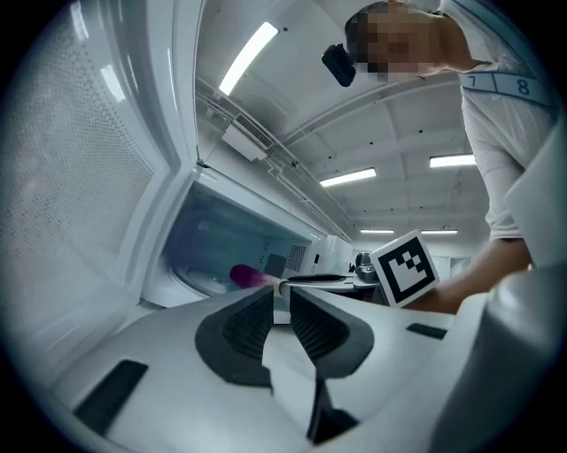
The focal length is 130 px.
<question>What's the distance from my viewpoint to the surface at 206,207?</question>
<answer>~39.7 cm</answer>
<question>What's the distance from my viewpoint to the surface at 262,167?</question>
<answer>~330.1 cm</answer>
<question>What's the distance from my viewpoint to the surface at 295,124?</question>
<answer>~224.0 cm</answer>
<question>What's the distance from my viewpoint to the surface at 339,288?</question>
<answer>~14.3 cm</answer>
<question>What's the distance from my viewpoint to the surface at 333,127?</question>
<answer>~229.8 cm</answer>
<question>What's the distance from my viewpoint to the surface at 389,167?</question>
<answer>~264.6 cm</answer>
